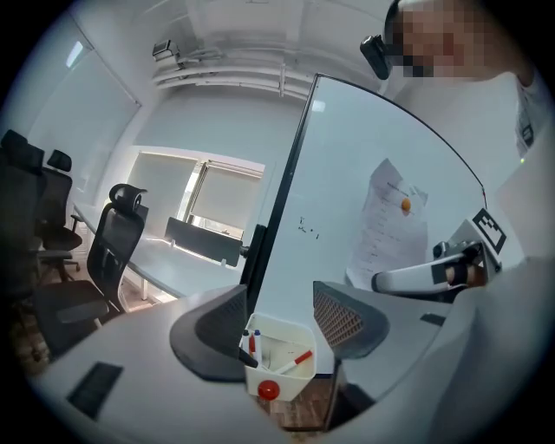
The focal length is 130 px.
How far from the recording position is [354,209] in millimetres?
242

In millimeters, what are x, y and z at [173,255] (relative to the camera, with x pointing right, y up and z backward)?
(-826, -274, -854)

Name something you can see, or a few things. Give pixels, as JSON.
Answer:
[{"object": "red magnet", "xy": [270, 391]}, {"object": "red-capped marker", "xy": [303, 356]}]

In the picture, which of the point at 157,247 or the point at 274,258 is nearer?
the point at 274,258

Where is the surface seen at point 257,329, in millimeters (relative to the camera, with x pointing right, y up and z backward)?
(-36, -185, -184)

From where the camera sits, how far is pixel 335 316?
0.07 meters

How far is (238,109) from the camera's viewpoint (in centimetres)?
131.9

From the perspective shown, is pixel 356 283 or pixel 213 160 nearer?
pixel 356 283

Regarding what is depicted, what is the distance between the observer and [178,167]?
4.441 ft

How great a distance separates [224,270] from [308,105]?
3.644ft

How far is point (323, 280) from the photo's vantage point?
22.7cm

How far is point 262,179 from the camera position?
4.096ft

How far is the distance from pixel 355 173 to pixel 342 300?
0.27m

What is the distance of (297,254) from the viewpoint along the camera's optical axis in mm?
235

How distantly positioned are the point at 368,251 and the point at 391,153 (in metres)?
0.27

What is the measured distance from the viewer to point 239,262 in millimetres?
1034

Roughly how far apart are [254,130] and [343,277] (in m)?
1.59
